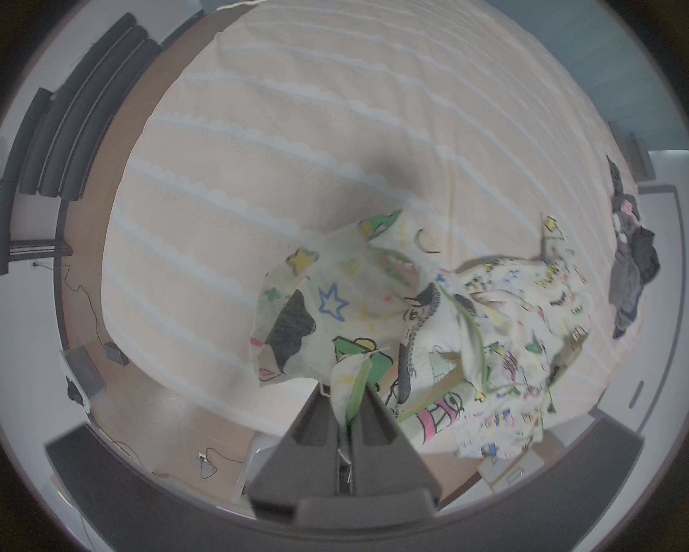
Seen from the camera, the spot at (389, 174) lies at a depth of 0.168 m.
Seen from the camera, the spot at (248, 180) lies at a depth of 0.160 m.
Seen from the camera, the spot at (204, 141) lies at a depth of 0.152 m.
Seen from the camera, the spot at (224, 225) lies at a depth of 0.163 m.
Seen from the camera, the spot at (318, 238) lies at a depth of 0.170 m.
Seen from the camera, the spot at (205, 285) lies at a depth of 0.166 m.
